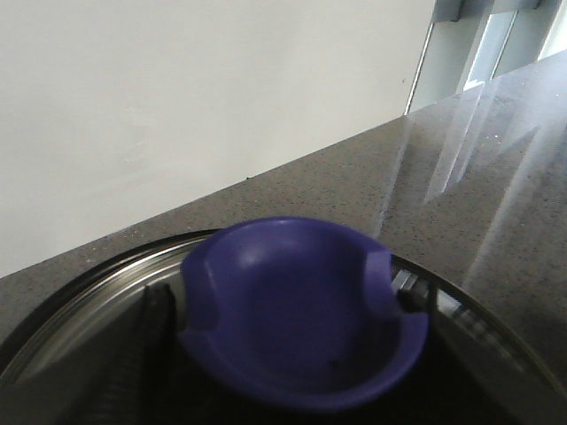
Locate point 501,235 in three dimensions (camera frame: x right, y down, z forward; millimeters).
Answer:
(233, 43, 471)

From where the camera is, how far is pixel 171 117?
1.249 ft

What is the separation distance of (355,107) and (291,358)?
526mm

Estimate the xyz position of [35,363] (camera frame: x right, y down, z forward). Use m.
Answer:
(-0.079, 0.054, 0.141)

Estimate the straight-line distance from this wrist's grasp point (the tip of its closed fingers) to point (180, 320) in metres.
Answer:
0.030

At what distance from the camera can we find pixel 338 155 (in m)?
0.569

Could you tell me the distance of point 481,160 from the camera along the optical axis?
2.004 ft

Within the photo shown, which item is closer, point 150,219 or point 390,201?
point 150,219

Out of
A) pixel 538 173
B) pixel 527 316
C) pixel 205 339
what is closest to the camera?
pixel 205 339

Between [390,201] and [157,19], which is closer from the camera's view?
[157,19]

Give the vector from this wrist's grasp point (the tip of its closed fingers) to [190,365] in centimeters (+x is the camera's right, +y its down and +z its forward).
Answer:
(-2.7, 1.8, 1.4)

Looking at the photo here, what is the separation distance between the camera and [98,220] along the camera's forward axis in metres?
0.378

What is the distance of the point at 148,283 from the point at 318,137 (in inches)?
18.55

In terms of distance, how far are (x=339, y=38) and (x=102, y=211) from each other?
1.030ft

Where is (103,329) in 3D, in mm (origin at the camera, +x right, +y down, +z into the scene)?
(-35, 26, 84)

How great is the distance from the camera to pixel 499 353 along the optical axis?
7.9 centimetres

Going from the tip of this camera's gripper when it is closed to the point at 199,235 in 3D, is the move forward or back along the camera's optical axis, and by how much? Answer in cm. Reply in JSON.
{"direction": "forward", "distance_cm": 7.6}

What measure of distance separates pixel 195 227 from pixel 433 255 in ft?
0.761

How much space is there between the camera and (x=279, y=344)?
9.7cm

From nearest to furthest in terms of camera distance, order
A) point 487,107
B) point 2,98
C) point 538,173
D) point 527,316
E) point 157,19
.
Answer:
point 2,98
point 157,19
point 527,316
point 538,173
point 487,107

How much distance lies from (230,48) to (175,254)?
26.2 centimetres

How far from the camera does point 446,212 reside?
1.618 feet

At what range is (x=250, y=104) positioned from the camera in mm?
443

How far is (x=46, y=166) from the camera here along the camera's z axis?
0.324 meters

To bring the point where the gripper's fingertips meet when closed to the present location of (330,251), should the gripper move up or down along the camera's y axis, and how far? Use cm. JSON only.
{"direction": "up", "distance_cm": 1.9}

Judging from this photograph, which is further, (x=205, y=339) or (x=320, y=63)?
(x=320, y=63)

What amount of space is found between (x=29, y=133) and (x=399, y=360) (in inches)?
11.96
